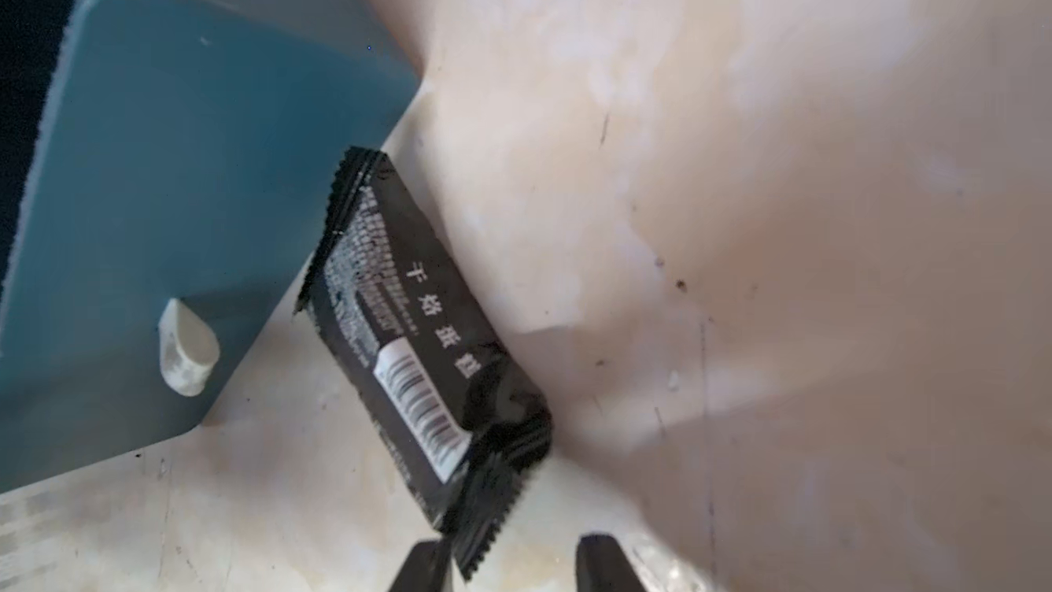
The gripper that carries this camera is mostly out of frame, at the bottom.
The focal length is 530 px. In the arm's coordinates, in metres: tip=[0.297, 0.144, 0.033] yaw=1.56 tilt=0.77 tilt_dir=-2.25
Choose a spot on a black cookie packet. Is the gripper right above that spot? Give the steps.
Black cookie packet: pixel (458, 410)
Going straight down, the gripper lands at: (580, 528)
Error right in the picture ≈ -0.017 m
Error up in the picture ≈ 0.026 m
Picture right, in the arm's axes = (cos(yaw), sin(yaw)) = (cos(1.56), sin(1.56)) = (0.011, 1.000)
Picture up, in the arm's axes = (-sin(yaw), cos(yaw)) = (-1.000, 0.011)
Move = error right * picture right + error up * picture up = -0.017 * (0.011, 1.000) + 0.026 * (-1.000, 0.011) = (-0.026, -0.017) m
New position = tip + move = (0.297, 0.144) + (-0.026, -0.017) = (0.271, 0.127) m
Length of the move = sqrt((-0.026)^2 + (-0.017)^2) = 0.031 m
Lined up (within 0.02 m)? 0.031 >= 0.02, so no
